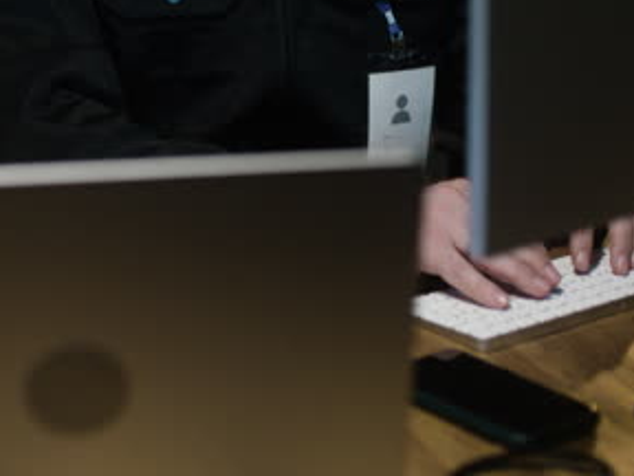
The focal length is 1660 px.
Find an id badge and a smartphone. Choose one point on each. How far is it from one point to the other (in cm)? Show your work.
Id badge: at (401, 111), depth ≈ 173.0 cm
Smartphone: at (498, 402), depth ≈ 112.6 cm
Offset in the image plane ≈ 22.5 cm
Depth offset = 173.0 - 112.6 = 60.4 cm
Total distance = √(offset in the image plane² + depth offset²) = √(22.5² + 60.4²) = 64.5 cm
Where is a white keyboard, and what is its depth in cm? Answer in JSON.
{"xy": [571, 298], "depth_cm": 129.1}
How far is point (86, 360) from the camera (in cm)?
91.4
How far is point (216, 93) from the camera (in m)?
1.664
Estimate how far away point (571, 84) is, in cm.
98.4
